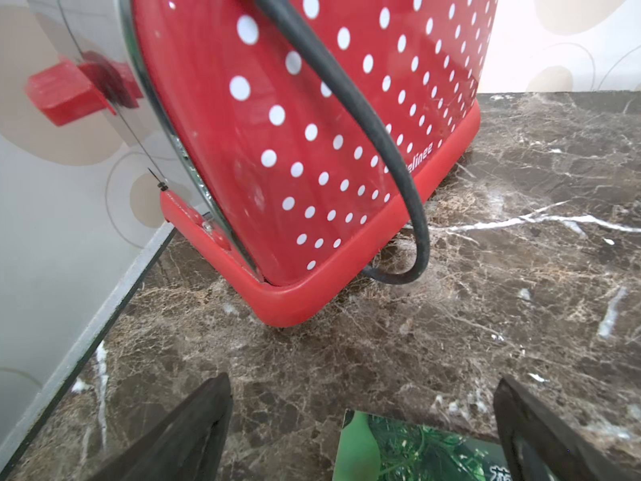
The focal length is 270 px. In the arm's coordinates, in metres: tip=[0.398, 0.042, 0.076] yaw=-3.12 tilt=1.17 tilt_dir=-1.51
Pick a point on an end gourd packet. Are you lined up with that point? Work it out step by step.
End gourd packet: pixel (416, 452)
Spot straight below the gripper: (370, 423)
Error right in the image ≈ 0.023 m
Error up in the image ≈ -0.012 m
Image right, in the arm's axes = (cos(yaw), sin(yaw)) = (cos(-3.12), sin(-3.12)) = (-1.000, -0.022)
Image up, in the arm's axes = (-sin(yaw), cos(yaw)) = (0.022, -1.000)
Move = error right * image right + error up * image up = 0.023 * (-1.000, -0.022) + (-0.012) * (0.022, -1.000) = (-0.023, 0.011) m
Goal = tip + move = (0.398, 0.042) + (-0.023, 0.011) = (0.375, 0.053) m
Length of the move = sqrt((-0.023)^2 + 0.011^2) = 0.025 m
Lined up (within 0.02 m)? 0.025 >= 0.02, so no
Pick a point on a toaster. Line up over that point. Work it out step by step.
Toaster: pixel (311, 145)
Spot straight below the gripper: (370, 423)
Error right in the image ≈ -0.015 m
Error up in the image ≈ 0.077 m
Image right, in the arm's axes = (cos(yaw), sin(yaw)) = (cos(-3.12), sin(-3.12)) = (-1.000, -0.022)
Image up, in the arm's axes = (-sin(yaw), cos(yaw)) = (0.022, -1.000)
Move = error right * image right + error up * image up = -0.015 * (-1.000, -0.022) + 0.077 * (0.022, -1.000) = (0.017, -0.077) m
Goal = tip + move = (0.398, 0.042) + (0.017, -0.077) = (0.415, -0.035) m
Length of the move = sqrt(0.017^2 + (-0.077)^2) = 0.079 m
Lined up already (within 0.02 m)? 0.079 >= 0.02, so no
